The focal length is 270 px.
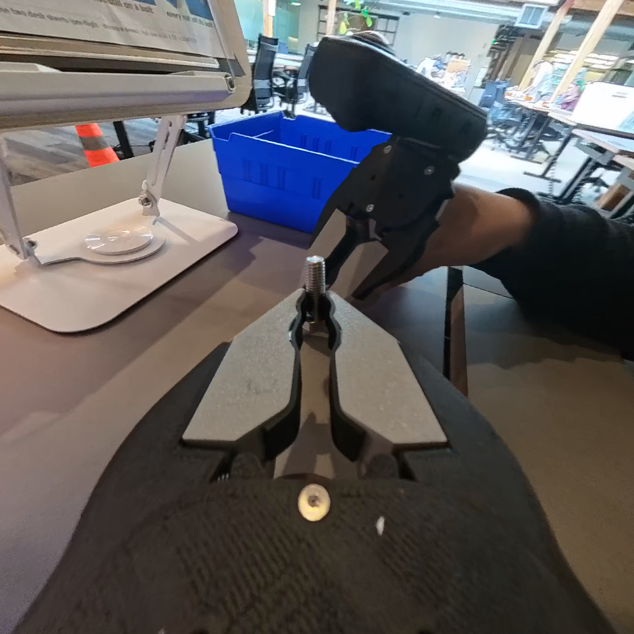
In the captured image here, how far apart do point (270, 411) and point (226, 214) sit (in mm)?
375

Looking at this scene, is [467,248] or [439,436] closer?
[439,436]

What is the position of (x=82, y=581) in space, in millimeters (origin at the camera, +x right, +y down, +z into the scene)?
(-38, 43, 43)

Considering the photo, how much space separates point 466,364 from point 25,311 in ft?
1.221

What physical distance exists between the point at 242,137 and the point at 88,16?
155 mm

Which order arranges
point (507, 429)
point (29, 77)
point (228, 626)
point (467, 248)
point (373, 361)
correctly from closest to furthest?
point (228, 626), point (373, 361), point (29, 77), point (507, 429), point (467, 248)

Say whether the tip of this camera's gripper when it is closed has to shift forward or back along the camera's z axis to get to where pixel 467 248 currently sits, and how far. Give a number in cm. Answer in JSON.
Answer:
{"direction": "forward", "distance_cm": 6.7}

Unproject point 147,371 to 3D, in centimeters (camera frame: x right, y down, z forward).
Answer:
(-12.4, 4.0, 19.5)

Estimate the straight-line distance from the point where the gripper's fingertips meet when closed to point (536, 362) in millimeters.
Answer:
238

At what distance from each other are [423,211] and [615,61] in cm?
761.7

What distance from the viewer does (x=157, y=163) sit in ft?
0.976

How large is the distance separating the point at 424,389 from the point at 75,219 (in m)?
0.418

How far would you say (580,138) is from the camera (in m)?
2.811

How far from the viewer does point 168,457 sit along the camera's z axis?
61mm

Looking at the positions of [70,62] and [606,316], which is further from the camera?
[606,316]

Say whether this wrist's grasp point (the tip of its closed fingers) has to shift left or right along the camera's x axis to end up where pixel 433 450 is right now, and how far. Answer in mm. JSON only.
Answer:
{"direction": "right", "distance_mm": 28}

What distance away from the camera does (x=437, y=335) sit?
261 mm

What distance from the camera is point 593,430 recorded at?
208 millimetres

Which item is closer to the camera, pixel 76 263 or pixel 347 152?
pixel 76 263

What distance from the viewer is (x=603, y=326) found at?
0.871ft

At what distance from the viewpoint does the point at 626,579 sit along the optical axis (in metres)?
0.145

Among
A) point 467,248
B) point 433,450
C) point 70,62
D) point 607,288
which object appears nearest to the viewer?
point 433,450

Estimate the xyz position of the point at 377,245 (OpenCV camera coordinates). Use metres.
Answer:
(0.043, -0.050, 0.187)

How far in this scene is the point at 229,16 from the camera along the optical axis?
25.7 centimetres

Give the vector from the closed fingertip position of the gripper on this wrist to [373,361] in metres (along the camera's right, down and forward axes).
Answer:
(0.019, 0.029, -0.065)

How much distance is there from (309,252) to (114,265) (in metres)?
0.201

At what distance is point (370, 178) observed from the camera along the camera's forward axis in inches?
7.60
